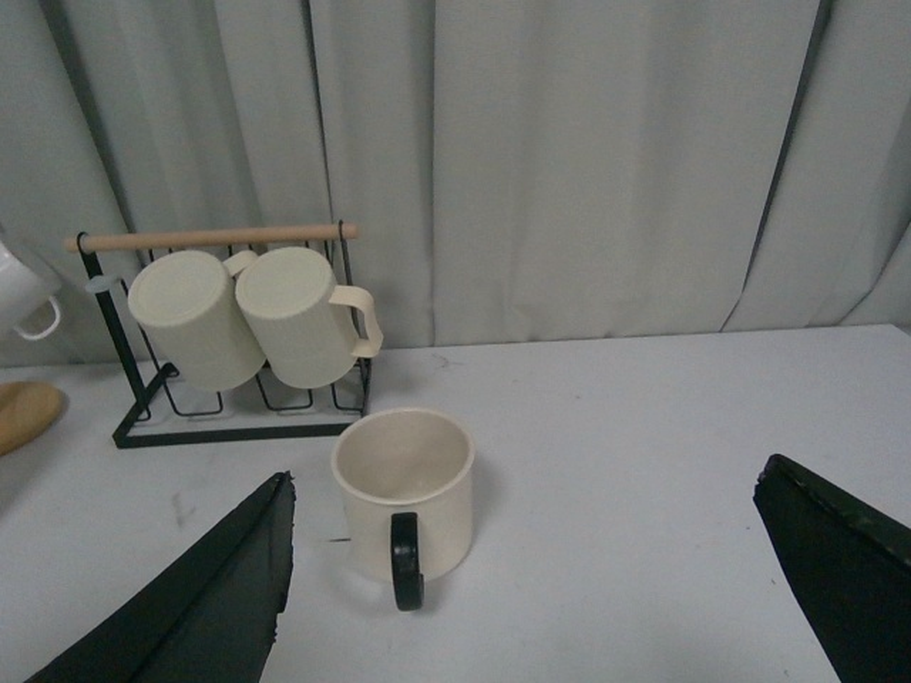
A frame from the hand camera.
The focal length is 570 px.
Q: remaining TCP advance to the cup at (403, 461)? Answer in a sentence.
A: Along the tool axis, the cup at (403, 461) sits beyond the tool tip by 256 mm.
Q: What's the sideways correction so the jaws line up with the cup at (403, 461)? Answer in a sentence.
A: The lateral move that lines the hand up with the cup at (403, 461) is 49 mm to the left.
